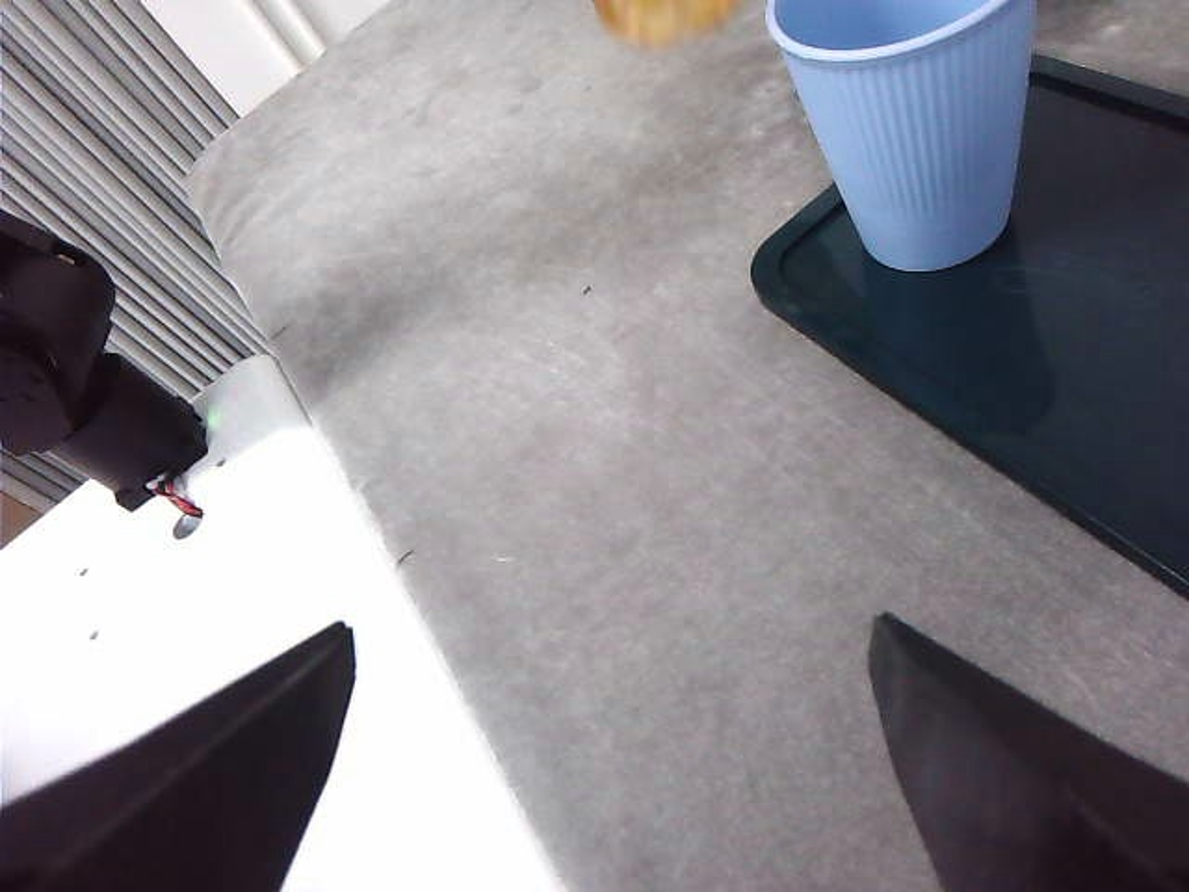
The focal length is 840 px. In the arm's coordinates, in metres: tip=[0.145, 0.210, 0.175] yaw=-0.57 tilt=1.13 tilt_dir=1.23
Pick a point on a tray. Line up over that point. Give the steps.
Tray: pixel (1041, 372)
Spot straight below the gripper: (854, 886)
Gap right in the image: about 0.094 m
Gap up in the image: about 0.147 m
Image right, in the arm's axes = (cos(yaw), sin(yaw)) = (cos(-0.57), sin(-0.57)) = (0.842, -0.540)
Image up, in the arm's axes = (-sin(yaw), cos(yaw)) = (0.540, 0.842)
Move = gap right * image right + gap up * image up = 0.094 * (0.842, -0.540) + 0.147 * (0.540, 0.842) = (0.159, 0.073) m
Goal = tip + move = (0.145, 0.210) + (0.159, 0.073) = (0.304, 0.283) m
Length of the move = sqrt(0.159^2 + 0.073^2) = 0.175 m
Lined up before moving (within 0.02 m)? 0.175 >= 0.02, so no
